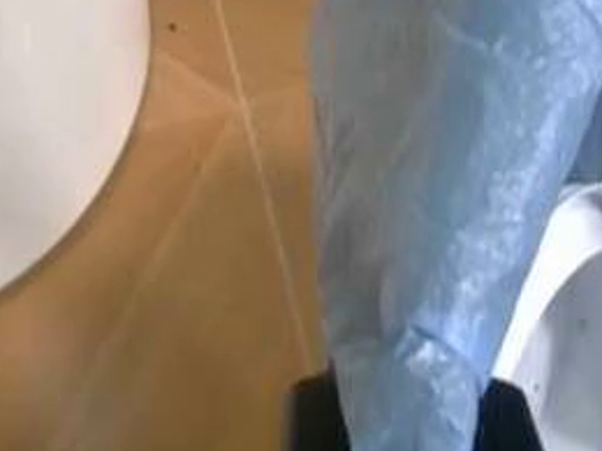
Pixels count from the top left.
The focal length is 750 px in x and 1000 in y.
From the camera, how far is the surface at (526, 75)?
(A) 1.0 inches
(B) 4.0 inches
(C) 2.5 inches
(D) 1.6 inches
B
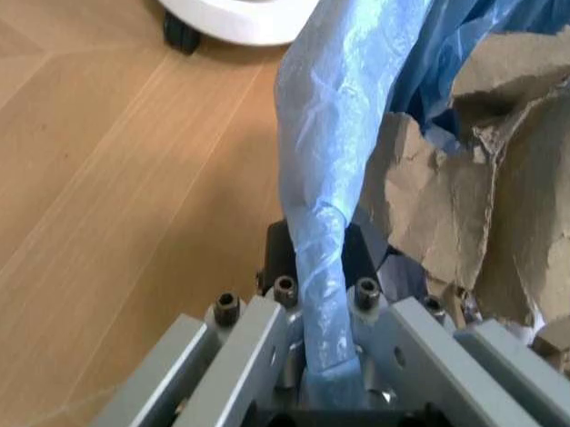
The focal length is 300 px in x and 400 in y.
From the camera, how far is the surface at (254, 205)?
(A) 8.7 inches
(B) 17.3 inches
B
